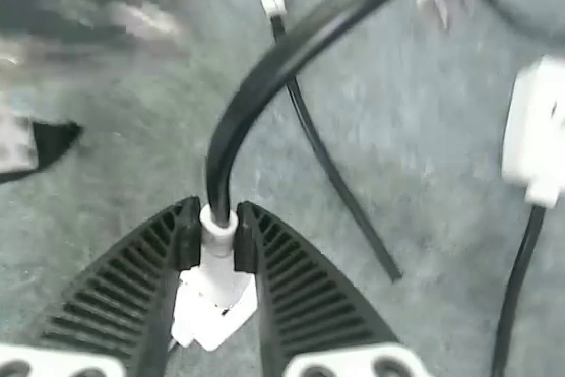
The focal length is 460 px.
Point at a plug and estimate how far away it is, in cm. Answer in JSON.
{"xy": [535, 137], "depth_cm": 19.4}
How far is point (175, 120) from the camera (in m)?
0.214
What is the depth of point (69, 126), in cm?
19.5
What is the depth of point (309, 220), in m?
0.210
